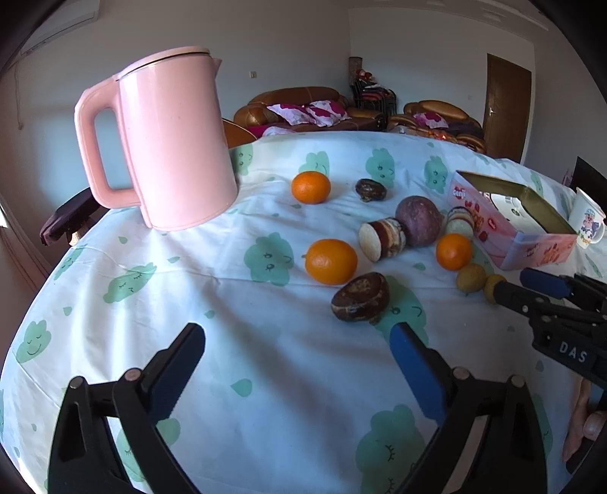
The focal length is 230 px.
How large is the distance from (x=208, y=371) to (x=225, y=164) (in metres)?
0.242

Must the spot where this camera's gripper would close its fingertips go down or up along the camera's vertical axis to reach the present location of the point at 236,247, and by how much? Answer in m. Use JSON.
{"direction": "up", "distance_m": 0.047}

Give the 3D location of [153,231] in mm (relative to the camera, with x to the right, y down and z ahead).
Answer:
(-188, -37, 261)

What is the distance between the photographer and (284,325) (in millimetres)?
157

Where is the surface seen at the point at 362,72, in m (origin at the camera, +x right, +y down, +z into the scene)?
(1.192, -3.368, 3.041)

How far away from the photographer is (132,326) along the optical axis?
0.512 feet

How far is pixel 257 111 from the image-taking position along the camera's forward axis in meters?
2.079

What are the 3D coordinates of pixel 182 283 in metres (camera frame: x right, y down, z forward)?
(-0.103, 0.021, 0.190)

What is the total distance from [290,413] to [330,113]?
9.902 ft

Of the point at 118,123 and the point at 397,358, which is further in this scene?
the point at 118,123

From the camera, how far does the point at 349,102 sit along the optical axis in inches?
133.19

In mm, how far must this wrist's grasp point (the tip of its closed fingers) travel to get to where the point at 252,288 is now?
64

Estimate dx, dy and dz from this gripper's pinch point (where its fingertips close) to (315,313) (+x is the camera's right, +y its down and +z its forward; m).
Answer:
(0.013, 0.004, 0.033)

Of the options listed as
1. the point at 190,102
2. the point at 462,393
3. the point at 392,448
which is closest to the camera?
the point at 462,393

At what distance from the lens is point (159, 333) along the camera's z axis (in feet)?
0.503

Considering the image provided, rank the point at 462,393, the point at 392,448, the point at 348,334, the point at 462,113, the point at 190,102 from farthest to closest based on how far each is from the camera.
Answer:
the point at 462,113, the point at 190,102, the point at 348,334, the point at 392,448, the point at 462,393

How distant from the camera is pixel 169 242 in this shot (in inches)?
9.43

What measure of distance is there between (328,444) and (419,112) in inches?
166.33

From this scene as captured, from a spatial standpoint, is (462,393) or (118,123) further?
(118,123)

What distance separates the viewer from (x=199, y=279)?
0.631 feet

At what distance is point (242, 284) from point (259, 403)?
0.097 m

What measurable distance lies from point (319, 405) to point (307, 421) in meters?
0.012

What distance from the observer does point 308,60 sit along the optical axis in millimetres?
2520

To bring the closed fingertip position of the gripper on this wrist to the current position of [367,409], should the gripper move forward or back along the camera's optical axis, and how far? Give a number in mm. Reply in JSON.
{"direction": "back", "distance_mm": 21}

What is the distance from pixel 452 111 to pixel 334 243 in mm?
4168

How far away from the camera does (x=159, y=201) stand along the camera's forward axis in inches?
9.22

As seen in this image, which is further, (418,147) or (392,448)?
(418,147)
